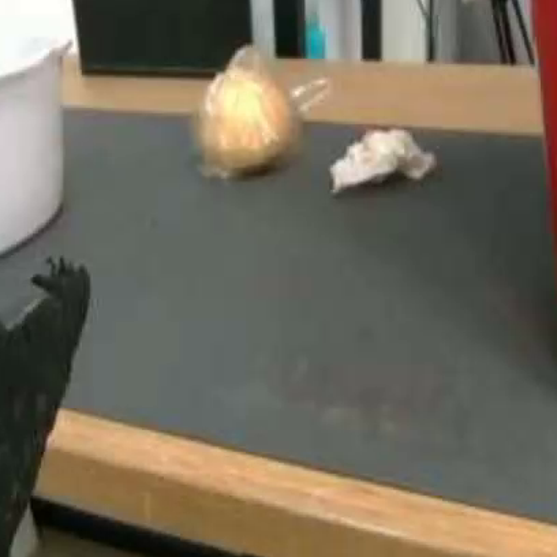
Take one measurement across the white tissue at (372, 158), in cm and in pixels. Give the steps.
Physical size: about 7.2 cm
Edge pixels: (332, 165), (423, 150)
Size in the image = sqrt((423 - 332)^2 + (165 - 150)^2) = 92 px
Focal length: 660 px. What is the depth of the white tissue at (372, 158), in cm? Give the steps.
Depth = focal length * physical size / size in the image = 660 * 7.2 / 92 = 51.7 cm
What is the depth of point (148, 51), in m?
0.905
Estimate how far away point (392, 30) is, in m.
1.975
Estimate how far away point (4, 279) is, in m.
0.417
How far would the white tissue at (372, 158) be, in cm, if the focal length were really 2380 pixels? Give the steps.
Depth = focal length * physical size / size in the image = 2380 * 7.2 / 92 = 186.3 cm
